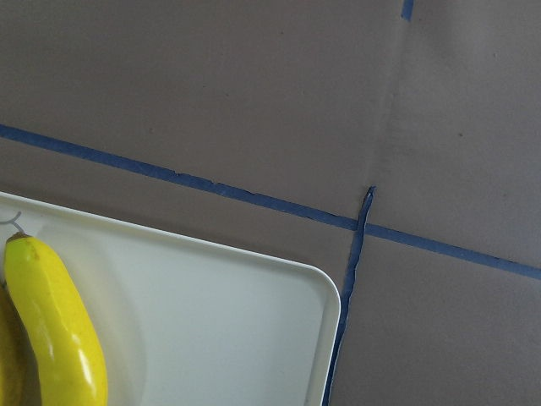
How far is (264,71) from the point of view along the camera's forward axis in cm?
35.1

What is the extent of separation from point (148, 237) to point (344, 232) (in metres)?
0.167

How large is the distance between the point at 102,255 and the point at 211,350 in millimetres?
116

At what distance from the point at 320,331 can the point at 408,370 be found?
0.090 meters

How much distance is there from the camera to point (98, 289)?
310 mm

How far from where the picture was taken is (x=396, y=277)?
0.353 metres

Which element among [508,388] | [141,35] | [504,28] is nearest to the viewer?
[141,35]

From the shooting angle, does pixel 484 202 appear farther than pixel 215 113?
Yes

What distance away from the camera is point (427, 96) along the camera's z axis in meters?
0.375

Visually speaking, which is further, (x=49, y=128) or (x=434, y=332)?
(x=434, y=332)

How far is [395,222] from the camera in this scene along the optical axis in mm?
358

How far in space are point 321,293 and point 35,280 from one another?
0.217m

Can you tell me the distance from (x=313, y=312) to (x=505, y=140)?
0.253m

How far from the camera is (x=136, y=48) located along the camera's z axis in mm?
335

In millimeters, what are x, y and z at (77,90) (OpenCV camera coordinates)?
(-160, -94, 324)

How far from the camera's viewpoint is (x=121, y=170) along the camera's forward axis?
0.323 metres

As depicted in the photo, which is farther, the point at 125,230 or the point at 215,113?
the point at 215,113

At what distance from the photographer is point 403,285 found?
1.160ft

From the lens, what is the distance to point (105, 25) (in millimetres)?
332

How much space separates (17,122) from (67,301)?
15.2cm

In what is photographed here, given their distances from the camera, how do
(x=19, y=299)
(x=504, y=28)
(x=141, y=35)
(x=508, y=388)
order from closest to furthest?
1. (x=19, y=299)
2. (x=141, y=35)
3. (x=508, y=388)
4. (x=504, y=28)

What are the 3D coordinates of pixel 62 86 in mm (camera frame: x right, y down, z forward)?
(-171, -97, 322)

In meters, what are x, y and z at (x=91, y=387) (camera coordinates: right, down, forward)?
(-0.123, 0.126, 0.270)
